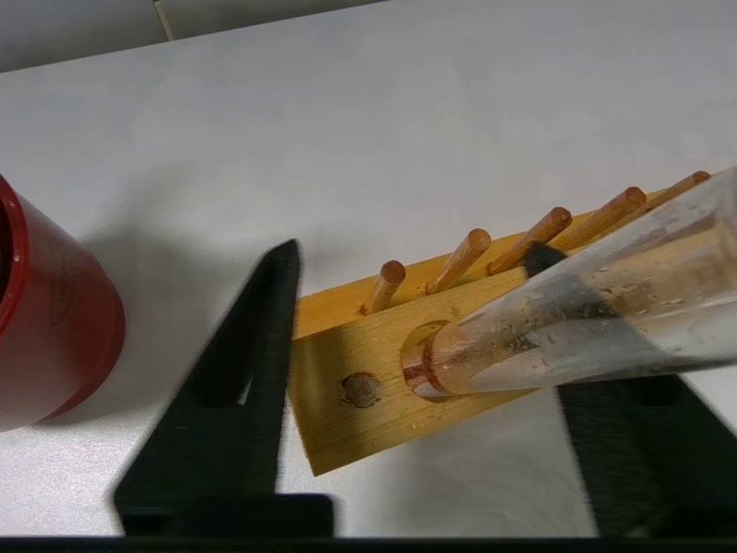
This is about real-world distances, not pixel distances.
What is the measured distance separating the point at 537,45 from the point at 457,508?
0.809ft

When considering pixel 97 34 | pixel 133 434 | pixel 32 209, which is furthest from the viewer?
pixel 97 34

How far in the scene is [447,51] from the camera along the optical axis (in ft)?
0.893

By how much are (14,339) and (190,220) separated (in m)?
0.110

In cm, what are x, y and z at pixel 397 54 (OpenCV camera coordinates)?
(1.6, -12.1, 26.8)

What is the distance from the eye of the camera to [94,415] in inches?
8.13

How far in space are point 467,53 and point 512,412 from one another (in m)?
0.192

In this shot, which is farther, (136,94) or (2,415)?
(136,94)

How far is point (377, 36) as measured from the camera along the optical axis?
0.270 meters

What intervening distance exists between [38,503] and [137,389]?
2.19 inches

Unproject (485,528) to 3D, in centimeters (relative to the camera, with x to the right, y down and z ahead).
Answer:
(4.9, 10.4, 20.5)

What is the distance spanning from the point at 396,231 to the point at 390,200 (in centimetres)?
1.6

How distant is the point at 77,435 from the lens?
0.670ft

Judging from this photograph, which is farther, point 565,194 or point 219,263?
point 565,194

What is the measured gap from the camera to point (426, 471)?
0.691ft

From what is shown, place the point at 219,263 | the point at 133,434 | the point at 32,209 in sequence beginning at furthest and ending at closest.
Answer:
the point at 219,263
the point at 133,434
the point at 32,209

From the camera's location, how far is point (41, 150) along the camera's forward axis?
0.769 feet

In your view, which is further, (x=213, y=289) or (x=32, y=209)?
(x=213, y=289)

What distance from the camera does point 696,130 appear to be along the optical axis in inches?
10.74

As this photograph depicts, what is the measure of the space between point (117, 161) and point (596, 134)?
0.810 ft

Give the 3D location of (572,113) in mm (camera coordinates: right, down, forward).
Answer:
(112, -89, 268)

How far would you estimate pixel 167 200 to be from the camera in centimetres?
23.4

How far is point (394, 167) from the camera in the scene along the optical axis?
0.816ft
